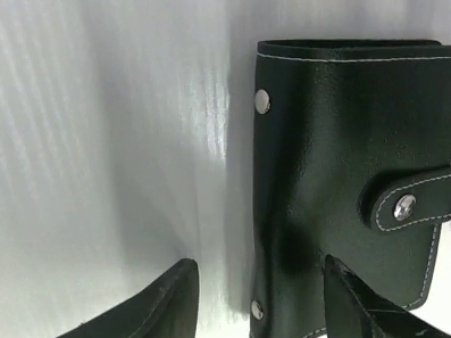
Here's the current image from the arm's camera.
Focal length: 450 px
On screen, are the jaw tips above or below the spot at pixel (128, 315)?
Above.
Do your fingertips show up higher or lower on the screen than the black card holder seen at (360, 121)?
Lower.
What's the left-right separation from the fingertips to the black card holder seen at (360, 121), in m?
0.029 m right.
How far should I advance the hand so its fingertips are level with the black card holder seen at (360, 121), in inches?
0.9 in.
